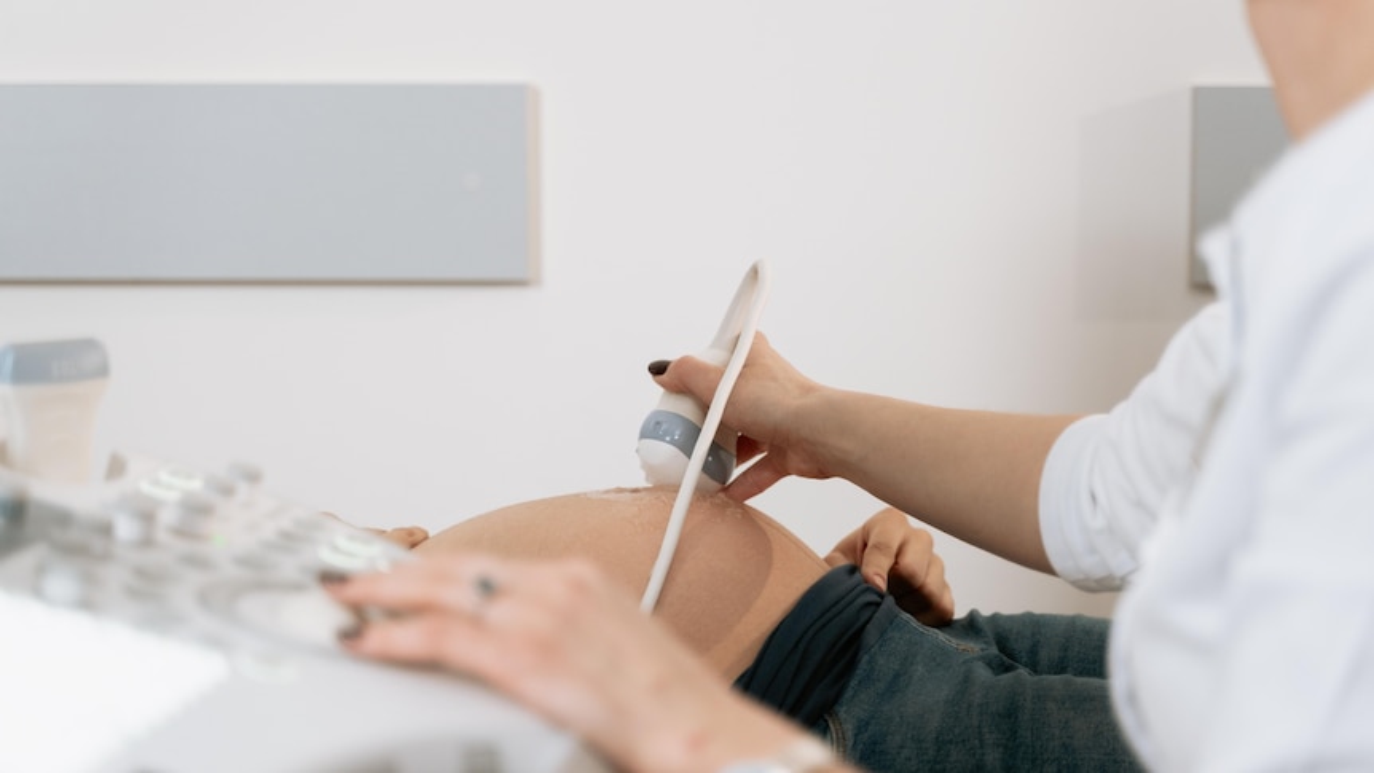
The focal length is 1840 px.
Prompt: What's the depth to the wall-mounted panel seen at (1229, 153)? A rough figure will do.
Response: The wall-mounted panel seen at (1229, 153) is at a depth of 190 cm.

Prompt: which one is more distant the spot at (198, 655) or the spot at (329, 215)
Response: Of the spot at (198, 655) and the spot at (329, 215), the camera is farther from the spot at (329, 215).

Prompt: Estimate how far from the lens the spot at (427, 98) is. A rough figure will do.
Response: The camera is separated from the spot at (427, 98) by 188 cm.

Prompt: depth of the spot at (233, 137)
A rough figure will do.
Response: From the look of it, the spot at (233, 137) is 190 cm from the camera.

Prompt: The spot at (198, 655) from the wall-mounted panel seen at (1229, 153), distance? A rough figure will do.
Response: As the crow flies, the spot at (198, 655) to the wall-mounted panel seen at (1229, 153) is 137 cm.

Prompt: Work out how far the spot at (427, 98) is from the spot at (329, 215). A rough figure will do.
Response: The actual distance between the spot at (427, 98) and the spot at (329, 215) is close to 16 cm.

